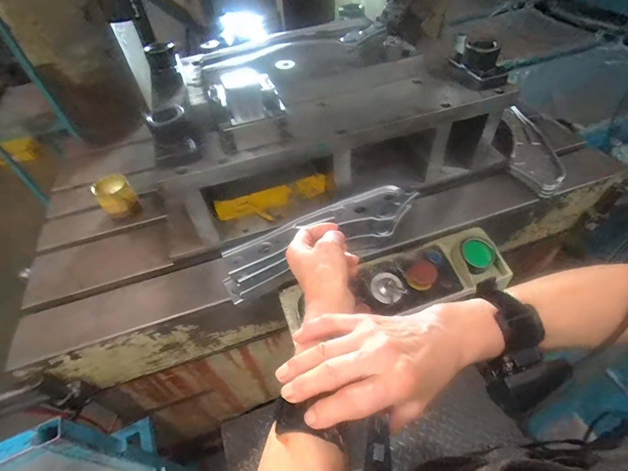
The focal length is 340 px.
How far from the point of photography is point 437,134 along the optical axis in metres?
0.755

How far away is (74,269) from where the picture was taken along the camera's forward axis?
785mm

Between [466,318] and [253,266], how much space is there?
433 millimetres

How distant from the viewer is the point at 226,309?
0.742m

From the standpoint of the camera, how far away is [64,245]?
0.838 m

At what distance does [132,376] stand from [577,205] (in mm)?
1205

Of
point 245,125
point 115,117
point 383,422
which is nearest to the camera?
point 383,422

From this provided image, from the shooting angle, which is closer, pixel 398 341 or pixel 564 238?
pixel 398 341

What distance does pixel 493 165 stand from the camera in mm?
880

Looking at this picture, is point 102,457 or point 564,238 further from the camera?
point 564,238

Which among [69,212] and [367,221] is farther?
[69,212]

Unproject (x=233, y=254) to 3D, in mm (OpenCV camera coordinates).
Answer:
(-162, 38, 686)

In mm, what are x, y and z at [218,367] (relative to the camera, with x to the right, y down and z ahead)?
(-266, 369, 953)

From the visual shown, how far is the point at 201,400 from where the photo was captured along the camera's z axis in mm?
1095

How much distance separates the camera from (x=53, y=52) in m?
0.983

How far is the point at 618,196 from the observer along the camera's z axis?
0.910 metres

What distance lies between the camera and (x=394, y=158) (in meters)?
0.873

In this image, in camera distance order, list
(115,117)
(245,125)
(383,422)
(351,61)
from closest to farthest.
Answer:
(383,422) → (245,125) → (351,61) → (115,117)

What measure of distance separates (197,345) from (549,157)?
3.277 feet

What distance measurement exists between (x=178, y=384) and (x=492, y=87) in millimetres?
1075

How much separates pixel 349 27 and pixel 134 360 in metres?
0.902

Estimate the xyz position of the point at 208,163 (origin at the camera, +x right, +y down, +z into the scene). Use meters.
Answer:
(-0.200, -0.138, 0.649)

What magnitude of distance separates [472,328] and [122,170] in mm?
1140
